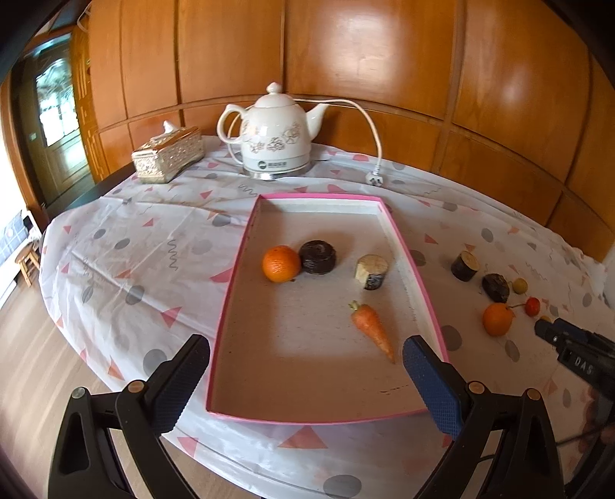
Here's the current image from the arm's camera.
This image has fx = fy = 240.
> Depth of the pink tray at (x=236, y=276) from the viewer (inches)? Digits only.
9.1
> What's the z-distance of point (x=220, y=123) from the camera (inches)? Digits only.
15.9
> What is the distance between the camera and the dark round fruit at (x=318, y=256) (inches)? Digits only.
9.8
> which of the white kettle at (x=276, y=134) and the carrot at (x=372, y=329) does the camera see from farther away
white kettle
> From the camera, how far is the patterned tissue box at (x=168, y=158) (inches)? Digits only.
17.4
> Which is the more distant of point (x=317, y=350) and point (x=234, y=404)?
point (x=317, y=350)
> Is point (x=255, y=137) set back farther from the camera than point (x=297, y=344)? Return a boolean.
True
